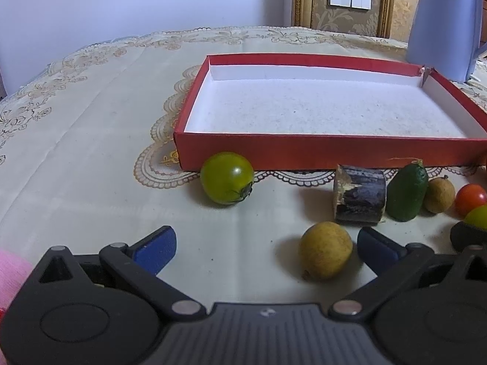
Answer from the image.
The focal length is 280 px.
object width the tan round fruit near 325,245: 2.8 cm.
